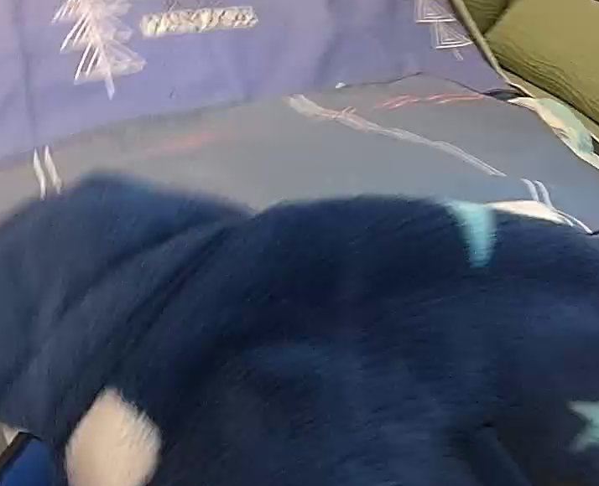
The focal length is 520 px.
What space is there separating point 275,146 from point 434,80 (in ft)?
1.273

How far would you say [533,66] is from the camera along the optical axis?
0.951 m

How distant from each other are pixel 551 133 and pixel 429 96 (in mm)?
159

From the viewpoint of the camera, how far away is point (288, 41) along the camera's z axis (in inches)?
27.14

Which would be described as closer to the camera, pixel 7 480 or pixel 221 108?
pixel 7 480

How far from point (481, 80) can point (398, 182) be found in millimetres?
597

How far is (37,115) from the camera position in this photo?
0.501 meters

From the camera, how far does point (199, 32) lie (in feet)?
2.098

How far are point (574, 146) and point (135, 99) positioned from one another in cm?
54.2

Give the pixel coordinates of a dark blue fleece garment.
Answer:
[352,415]

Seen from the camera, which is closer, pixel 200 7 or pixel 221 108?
pixel 221 108

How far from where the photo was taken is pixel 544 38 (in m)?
0.952

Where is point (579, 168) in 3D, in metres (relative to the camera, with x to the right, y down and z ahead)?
(0.293, -0.084, 0.483)

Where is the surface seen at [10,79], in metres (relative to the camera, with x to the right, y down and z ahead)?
(-0.326, -0.197, 0.508)

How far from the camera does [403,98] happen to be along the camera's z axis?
61.1cm

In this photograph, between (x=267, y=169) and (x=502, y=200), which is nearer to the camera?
(x=502, y=200)

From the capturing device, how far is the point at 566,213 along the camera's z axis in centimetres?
33.3

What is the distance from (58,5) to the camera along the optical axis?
1.911 feet
